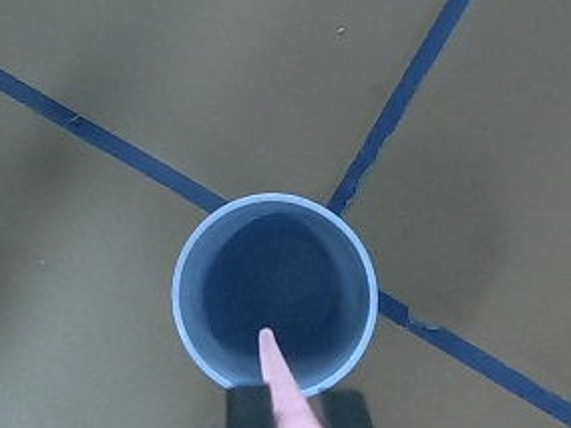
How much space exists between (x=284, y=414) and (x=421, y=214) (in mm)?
298

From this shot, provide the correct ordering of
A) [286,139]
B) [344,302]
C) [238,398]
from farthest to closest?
[286,139]
[344,302]
[238,398]

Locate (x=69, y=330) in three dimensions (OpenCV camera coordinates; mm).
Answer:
(-108, 58, 469)

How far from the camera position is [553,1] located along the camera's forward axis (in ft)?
1.519

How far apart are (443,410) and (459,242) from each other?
0.079 m

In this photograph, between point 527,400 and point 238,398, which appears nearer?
point 238,398

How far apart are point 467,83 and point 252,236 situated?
0.131 m

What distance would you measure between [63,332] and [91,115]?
110mm

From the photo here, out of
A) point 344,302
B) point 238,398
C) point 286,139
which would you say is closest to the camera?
point 238,398

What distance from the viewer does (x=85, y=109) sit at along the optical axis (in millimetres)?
474

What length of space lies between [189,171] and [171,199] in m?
0.017

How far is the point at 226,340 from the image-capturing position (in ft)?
1.390

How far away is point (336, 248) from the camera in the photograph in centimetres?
41.5

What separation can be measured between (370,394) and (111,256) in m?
0.143

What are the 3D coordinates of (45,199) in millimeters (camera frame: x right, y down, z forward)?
(-123, -7, 473)

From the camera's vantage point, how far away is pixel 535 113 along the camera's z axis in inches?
18.16

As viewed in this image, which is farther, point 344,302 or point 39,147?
point 39,147

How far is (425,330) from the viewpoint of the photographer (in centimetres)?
46.0

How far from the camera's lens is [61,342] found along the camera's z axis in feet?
1.539

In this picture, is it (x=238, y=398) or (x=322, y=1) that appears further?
(x=322, y=1)

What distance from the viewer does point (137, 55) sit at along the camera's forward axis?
0.473m

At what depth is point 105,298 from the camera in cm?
46.9

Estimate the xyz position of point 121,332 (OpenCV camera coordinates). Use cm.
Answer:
(-8.1, 5.8, 46.8)
